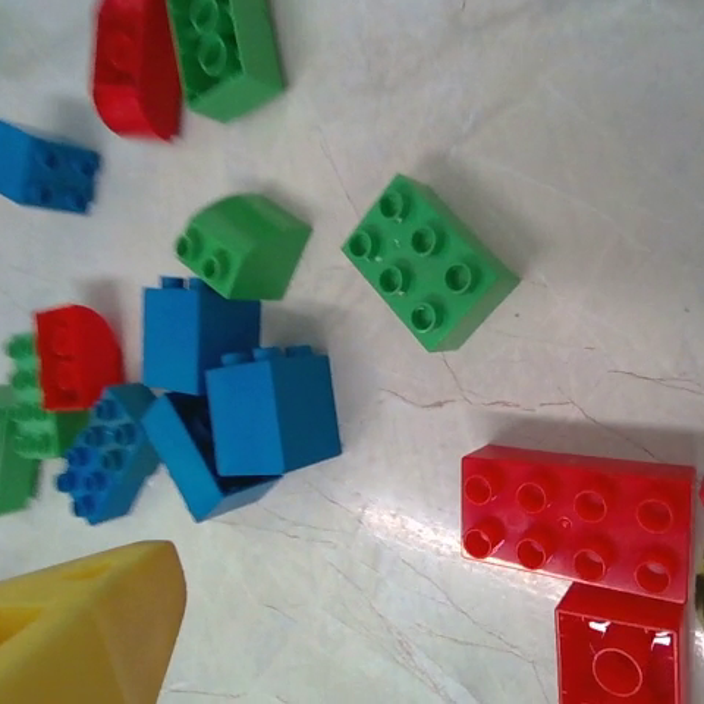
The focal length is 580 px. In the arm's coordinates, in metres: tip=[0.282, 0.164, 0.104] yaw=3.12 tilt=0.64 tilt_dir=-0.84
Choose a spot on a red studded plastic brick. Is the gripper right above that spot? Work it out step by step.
Red studded plastic brick: at (602, 521)
Going straight down, the gripper lands at: (560, 477)
Error right in the picture ≈ 0.011 m
Error up in the picture ≈ -0.011 m
Picture right, in the arm's axes = (cos(yaw), sin(yaw)) = (cos(3.12), sin(3.12)) = (-1.000, 0.022)
Picture up, in the arm's axes = (-sin(yaw), cos(yaw)) = (-0.022, -1.000)
Move = error right × picture right + error up × picture up = 0.011 × (-1.000, 0.022) + (-0.011) × (-0.022, -1.000) = (-0.011, 0.011) m
Goal = tip + move = (0.282, 0.164) + (-0.011, 0.011) = (0.271, 0.175) m
Distance to move = √((-0.011)² + 0.011²) = 0.016 m
Lined up (within 0.02 m)? 0.016 < 0.02, so yes
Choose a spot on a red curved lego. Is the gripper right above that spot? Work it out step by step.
Red curved lego: at (135, 77)
Going straight down, the gripper lands at: (560, 477)
Error right in the picture ≈ -0.169 m
Error up in the picture ≈ 0.147 m
Picture right, in the arm's axes = (cos(yaw), sin(yaw)) = (cos(3.12), sin(3.12)) = (-1.000, 0.022)
Picture up, in the arm's axes = (-sin(yaw), cos(yaw)) = (-0.022, -1.000)
Move = error right × picture right + error up × picture up = -0.169 × (-1.000, 0.022) + 0.147 × (-0.022, -1.000) = (0.166, -0.151) m
Goal = tip + move = (0.282, 0.164) + (0.166, -0.151) = (0.448, 0.013) m
Distance to move = √(0.166² + (-0.151)²) = 0.224 m
Lined up (within 0.02 m)? 0.224 ≥ 0.02, so no
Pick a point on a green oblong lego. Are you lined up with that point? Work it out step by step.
Green oblong lego: at (426, 263)
Going straight down, the gripper lands at: (560, 477)
Error right in the picture ≈ -0.040 m
Error up in the picture ≈ 0.062 m
Picture right, in the arm's axes = (cos(yaw), sin(yaw)) = (cos(3.12), sin(3.12)) = (-1.000, 0.022)
Picture up, in the arm's axes = (-sin(yaw), cos(yaw)) = (-0.022, -1.000)
Move = error right × picture right + error up × picture up = -0.040 × (-1.000, 0.022) + 0.062 × (-0.022, -1.000) = (0.039, -0.063) m
Goal = tip + move = (0.282, 0.164) + (0.039, -0.063) = (0.321, 0.101) m
Distance to move = √(0.039² + (-0.063)²) = 0.074 m
Lined up (within 0.02 m)? 0.074 ≥ 0.02, so no
